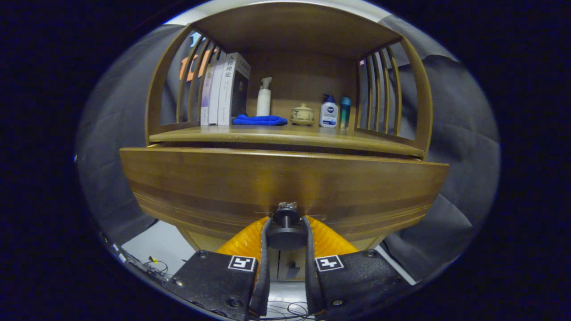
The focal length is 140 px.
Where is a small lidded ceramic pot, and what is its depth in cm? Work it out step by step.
Position in the image: (302, 113)
Endpoints: (291, 113), (313, 114)
Apparent size = sqrt((313 - 291)**2 + (114 - 113)**2) = 22 px
Physical size ~ 7.0 cm
Distance from the camera = focal length * physical size / apparent size = 140 * 7.0 / 22 = 44.5 cm
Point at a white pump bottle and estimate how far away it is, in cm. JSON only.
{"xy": [329, 112], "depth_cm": 46.4}
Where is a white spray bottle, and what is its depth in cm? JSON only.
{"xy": [264, 98], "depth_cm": 43.6}
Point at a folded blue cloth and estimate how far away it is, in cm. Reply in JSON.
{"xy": [259, 120], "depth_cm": 38.0}
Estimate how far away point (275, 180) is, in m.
0.135
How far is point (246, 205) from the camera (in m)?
0.145
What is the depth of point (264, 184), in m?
0.137
